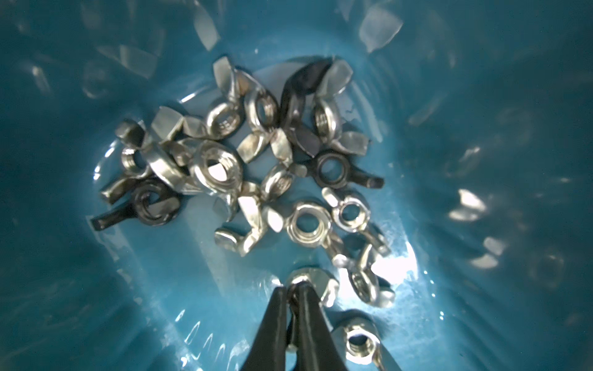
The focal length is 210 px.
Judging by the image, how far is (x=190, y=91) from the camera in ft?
0.281

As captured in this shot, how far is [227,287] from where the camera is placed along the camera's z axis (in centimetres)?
10.7

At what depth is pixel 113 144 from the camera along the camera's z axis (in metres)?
0.092

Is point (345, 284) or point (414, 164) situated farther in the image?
point (345, 284)

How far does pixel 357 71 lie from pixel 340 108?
14 mm

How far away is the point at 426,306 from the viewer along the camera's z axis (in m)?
0.102

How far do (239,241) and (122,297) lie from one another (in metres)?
0.067

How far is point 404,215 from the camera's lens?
3.60 inches

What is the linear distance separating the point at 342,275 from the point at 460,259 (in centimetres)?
4.7

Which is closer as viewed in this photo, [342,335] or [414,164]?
[414,164]

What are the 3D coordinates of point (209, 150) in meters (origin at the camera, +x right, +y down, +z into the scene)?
(-0.033, -0.012, 0.082)

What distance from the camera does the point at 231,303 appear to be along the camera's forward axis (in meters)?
0.108

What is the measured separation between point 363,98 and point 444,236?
6.0 centimetres

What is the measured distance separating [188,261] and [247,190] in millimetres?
51

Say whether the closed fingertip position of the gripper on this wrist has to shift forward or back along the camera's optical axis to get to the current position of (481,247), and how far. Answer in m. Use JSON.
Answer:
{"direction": "back", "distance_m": 0.028}

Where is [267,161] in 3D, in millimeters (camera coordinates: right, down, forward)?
(-11, -8, 92)

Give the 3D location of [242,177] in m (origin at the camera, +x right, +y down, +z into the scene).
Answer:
(-0.022, -0.002, 0.092)

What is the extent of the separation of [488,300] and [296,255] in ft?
0.235

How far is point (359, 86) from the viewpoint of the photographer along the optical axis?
83mm

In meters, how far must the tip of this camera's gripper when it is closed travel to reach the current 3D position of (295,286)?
0.005

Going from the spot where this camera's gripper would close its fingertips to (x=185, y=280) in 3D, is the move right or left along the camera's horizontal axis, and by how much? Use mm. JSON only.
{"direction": "left", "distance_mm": 56}

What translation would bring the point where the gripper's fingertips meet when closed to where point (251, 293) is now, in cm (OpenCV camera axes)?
(-2.1, 0.3, 1.1)

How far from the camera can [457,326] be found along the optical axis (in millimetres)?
95

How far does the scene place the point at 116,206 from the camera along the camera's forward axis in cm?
9.3
